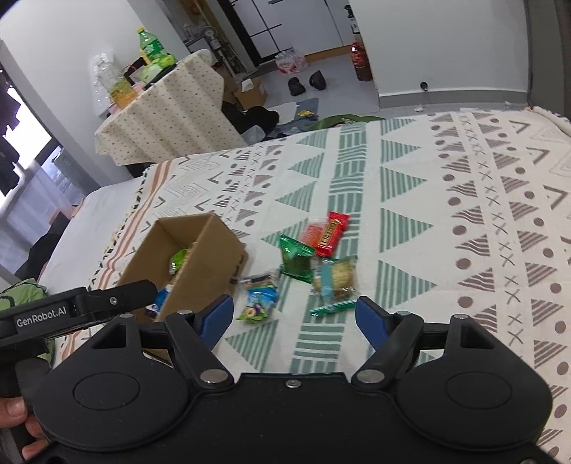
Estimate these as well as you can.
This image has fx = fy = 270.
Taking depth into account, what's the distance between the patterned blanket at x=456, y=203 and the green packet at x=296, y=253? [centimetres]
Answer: Roughly 22.8 centimetres.
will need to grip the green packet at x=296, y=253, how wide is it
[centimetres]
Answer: I'd estimate 3.7 centimetres.
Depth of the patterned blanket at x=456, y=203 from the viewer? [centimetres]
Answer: Its depth is about 31.0 centimetres.
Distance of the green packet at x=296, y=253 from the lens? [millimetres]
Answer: About 332 millimetres from the camera.
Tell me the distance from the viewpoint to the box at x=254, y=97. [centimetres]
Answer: Around 188.5 centimetres.
